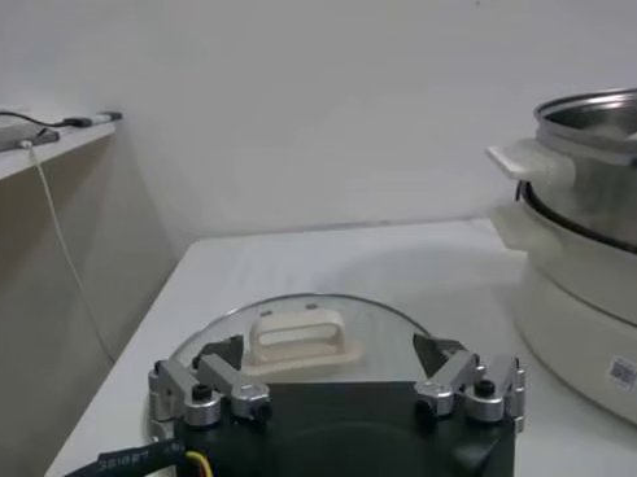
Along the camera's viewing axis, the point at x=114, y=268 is 0.793 meters out.
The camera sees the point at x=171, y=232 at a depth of 0.761 meters.
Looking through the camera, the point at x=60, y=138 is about 0.537 meters away.
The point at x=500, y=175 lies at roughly 0.700 meters from the camera.
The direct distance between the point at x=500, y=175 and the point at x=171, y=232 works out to 0.567 meters.
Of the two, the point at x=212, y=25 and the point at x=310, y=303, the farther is the point at x=212, y=25.
